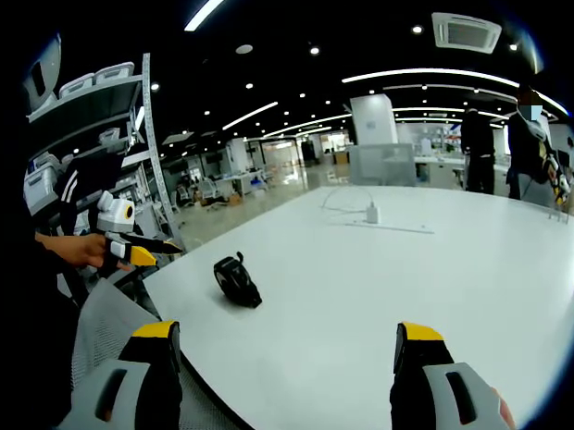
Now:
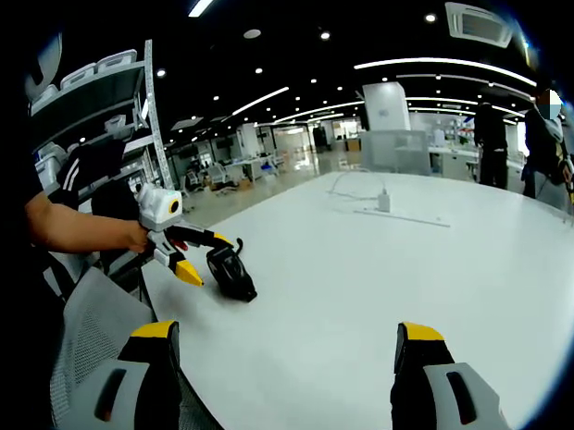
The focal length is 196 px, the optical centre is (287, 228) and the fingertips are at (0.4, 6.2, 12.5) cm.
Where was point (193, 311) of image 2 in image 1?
[201, 317]
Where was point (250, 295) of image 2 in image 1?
[256, 302]
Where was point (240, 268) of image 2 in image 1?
[246, 277]
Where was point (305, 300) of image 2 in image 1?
[305, 304]
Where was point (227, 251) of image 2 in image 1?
[233, 263]
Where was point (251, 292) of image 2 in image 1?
[256, 299]
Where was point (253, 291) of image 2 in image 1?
[258, 298]
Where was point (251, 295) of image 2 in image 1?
[256, 302]
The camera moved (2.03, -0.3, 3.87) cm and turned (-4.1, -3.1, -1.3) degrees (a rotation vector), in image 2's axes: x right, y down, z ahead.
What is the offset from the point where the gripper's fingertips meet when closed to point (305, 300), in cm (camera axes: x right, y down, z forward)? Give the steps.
Match in image 1: (305, 304)
Lens distortion: too large to triangulate
Estimated depth ≈ 29.4 cm
Right of the camera ≈ 2.8 cm
Down from the camera ≈ 11.4 cm
From the fingertips = (right, down, depth) − fingertips = (2.8, 11.4, 29.4) − (0.4, 6.2, 12.5) = (2.4, 5.2, 16.9) cm
Between the fingers? no
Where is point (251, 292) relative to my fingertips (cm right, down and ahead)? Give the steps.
Match in image 1: (256, 299)
Lens distortion: small
Corrected for the turn = (256, 299) rotated by (4.1, 3.1, 1.3) degrees = (266, 282)
Parallax in x = 266 − 251 = 15 px
Pixels from centre = 266 − 287 = -21 px
Depth = (focal length × move right − pixels from centre × move ahead) ÷ parallax = (196 × 2.03 − (-21) × 3.87) ÷ 15 = (397.88 − (-81.27)) ÷ 15 = 479.15 ÷ 15 = 31.9 cm
Right of the camera ≈ -6.1 cm
Down from the camera ≈ 11.0 cm
From the fingertips = (right, down, depth) − fingertips = (-6.1, 11.0, 31.9) − (0.4, 6.2, 12.5) = (-6.5, 4.8, 19.4) cm
Between the fingers? no
